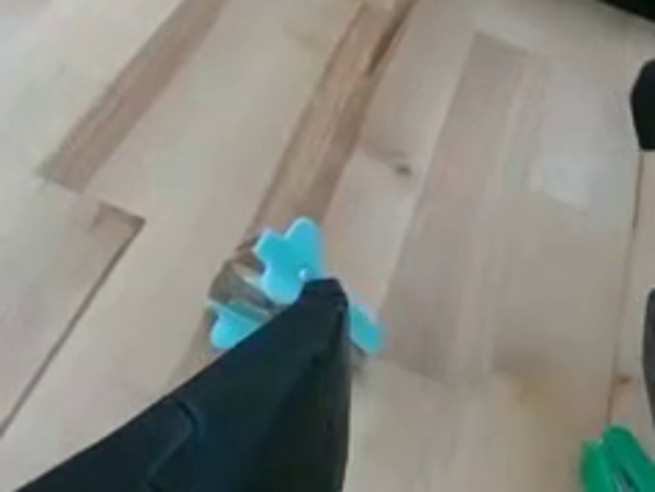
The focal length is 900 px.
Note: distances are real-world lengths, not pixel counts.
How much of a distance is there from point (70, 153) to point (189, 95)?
6.0cm

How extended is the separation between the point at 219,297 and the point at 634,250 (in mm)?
194

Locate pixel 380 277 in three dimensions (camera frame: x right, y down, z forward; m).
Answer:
(0.021, 0.012, 0.347)

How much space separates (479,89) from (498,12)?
78 millimetres

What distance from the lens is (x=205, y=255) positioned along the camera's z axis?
0.34m

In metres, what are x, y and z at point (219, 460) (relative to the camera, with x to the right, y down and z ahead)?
(-0.008, 0.016, 0.068)

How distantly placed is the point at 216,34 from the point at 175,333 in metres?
0.16

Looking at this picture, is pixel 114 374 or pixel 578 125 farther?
pixel 578 125

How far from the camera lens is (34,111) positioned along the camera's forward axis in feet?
1.19

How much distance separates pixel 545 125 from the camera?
438 mm

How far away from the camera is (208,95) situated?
393 mm

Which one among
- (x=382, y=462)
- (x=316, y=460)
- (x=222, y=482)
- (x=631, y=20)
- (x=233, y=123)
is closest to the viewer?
(x=222, y=482)

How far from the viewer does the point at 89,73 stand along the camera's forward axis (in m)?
0.38

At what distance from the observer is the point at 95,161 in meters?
0.35

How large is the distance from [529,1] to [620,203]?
16.2cm

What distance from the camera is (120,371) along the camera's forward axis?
30.5cm

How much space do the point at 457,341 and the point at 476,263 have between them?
1.67 inches

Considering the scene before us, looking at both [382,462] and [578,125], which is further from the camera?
[578,125]

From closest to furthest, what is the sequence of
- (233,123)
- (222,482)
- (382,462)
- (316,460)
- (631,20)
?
(222,482), (316,460), (382,462), (233,123), (631,20)

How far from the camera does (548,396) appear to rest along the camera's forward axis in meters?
0.33

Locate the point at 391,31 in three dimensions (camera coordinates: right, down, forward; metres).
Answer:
(0.033, -0.111, 0.455)

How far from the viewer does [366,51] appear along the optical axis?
438 millimetres

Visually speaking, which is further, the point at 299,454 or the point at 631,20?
the point at 631,20
